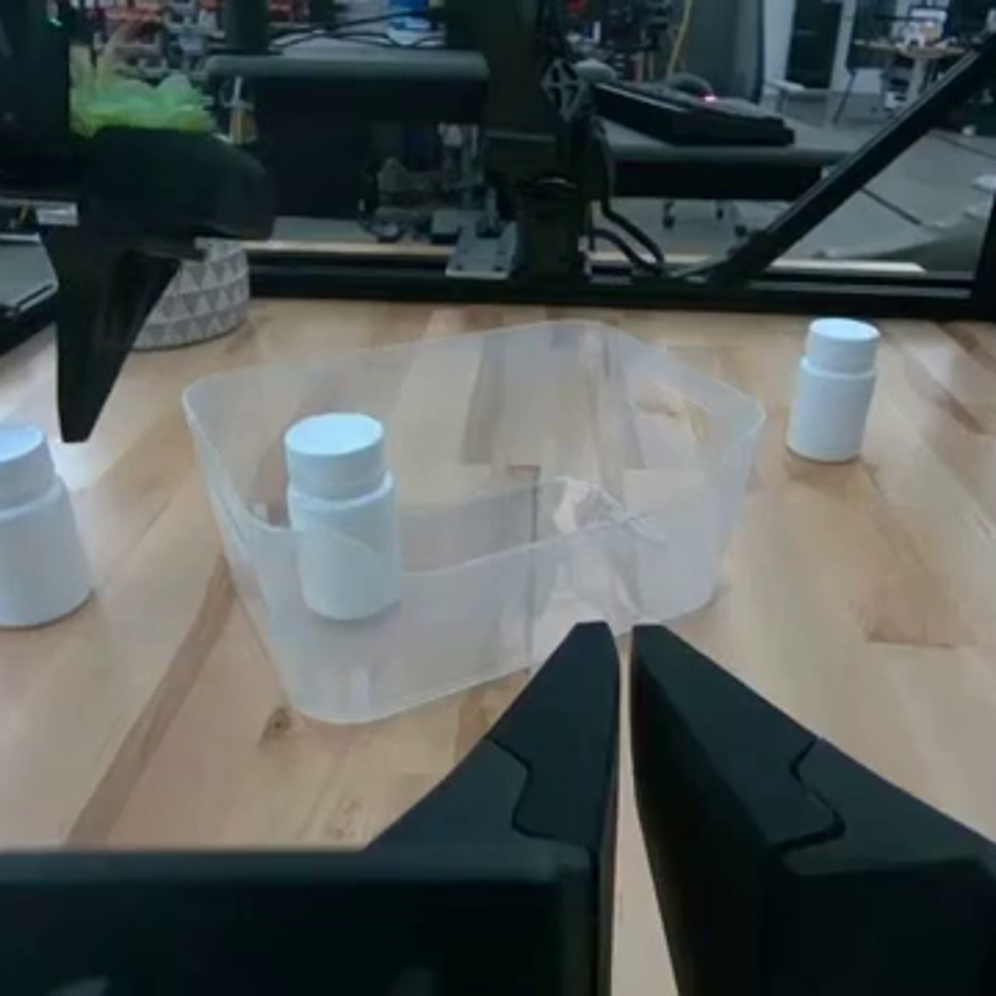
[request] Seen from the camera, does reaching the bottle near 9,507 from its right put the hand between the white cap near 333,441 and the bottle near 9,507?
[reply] Yes.
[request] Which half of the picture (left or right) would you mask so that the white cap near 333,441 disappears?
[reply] Left.
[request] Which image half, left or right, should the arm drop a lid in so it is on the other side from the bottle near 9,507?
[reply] Right.
